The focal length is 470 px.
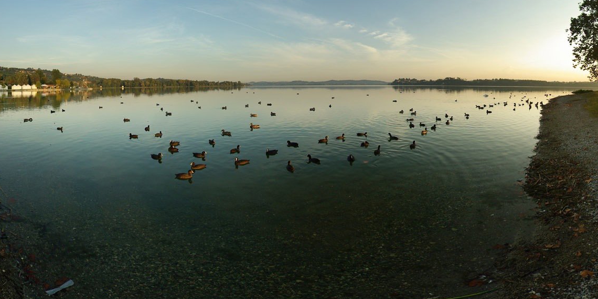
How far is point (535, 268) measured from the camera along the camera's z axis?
13648 millimetres

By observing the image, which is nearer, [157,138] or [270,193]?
[270,193]

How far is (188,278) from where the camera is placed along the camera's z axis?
41.6ft

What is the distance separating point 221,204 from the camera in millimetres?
19990

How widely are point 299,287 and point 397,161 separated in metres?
18.4

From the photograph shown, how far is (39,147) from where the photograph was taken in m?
33.5

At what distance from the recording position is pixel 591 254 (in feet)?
45.9

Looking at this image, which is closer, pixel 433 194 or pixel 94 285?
pixel 94 285

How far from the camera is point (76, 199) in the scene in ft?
66.1

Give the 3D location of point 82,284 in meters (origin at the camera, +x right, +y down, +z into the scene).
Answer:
(-5.69, 3.44, 12.07)

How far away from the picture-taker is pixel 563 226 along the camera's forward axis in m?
16.8

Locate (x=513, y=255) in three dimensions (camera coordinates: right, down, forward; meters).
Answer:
(6.09, 2.95, 14.84)

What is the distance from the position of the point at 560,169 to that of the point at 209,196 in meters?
17.9

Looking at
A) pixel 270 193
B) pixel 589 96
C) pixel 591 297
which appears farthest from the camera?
pixel 589 96

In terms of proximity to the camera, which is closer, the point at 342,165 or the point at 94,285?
the point at 94,285

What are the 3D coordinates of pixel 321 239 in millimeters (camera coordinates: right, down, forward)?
(610, 2892, 16140)

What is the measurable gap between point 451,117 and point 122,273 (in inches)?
2121

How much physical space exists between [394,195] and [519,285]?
938 cm

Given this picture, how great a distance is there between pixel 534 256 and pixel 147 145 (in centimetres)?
2810

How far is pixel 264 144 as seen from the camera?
36796 mm

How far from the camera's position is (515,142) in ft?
125

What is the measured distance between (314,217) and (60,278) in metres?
9.25

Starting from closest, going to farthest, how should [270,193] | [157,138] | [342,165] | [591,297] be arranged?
1. [591,297]
2. [270,193]
3. [342,165]
4. [157,138]
